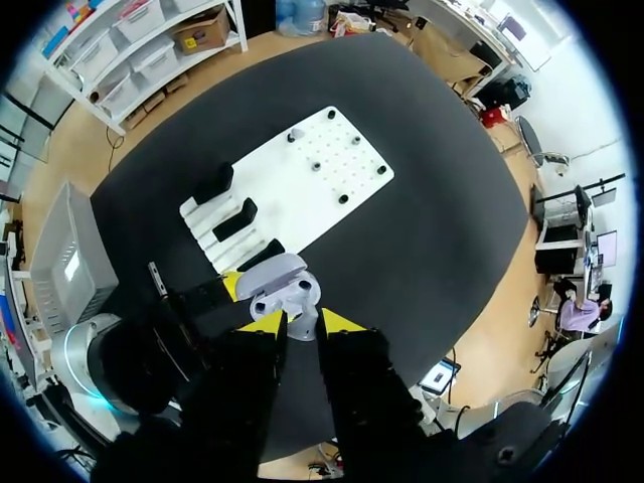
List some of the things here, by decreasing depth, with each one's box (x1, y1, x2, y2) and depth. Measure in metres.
cardboard box: [165, 72, 189, 95]; 1.033 m
cardboard box: [143, 91, 166, 114]; 1.016 m
white pegboard tray: [180, 107, 394, 273]; 0.294 m

